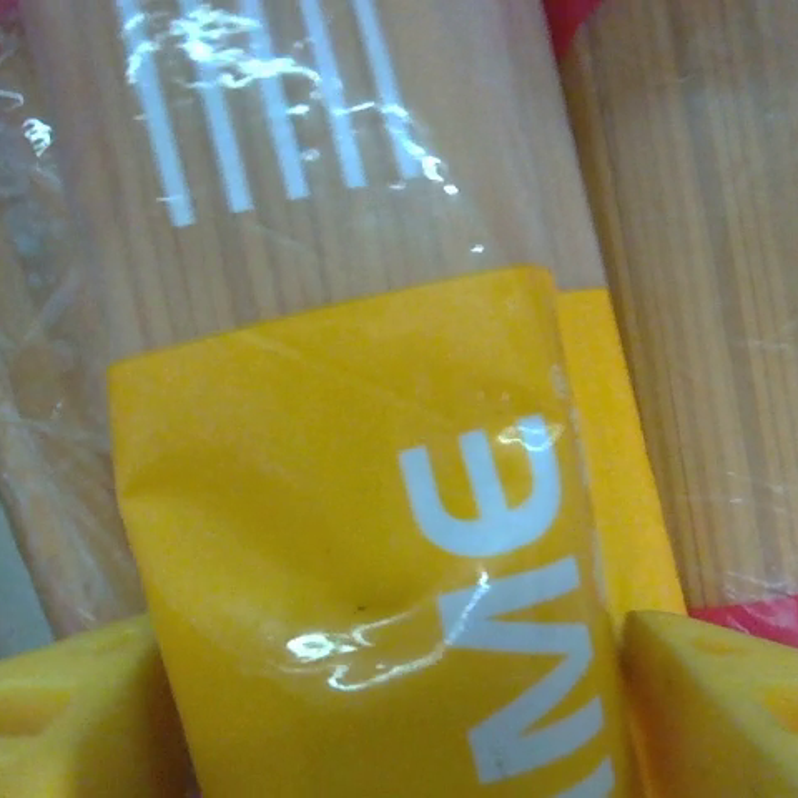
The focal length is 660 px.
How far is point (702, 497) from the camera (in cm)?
10.9
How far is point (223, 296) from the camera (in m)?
0.07
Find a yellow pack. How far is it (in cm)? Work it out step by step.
Location: (354, 502)
Edge pixels: (149, 602), (593, 527)
Size in the image = sqrt((593 - 149)**2 + (602 - 527)**2) = 450 px
True size ~ 4.7 cm
Depth = focal length * true size / size in the image = 660 * 4.7 / 450 = 6.9 cm
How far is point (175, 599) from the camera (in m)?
0.07
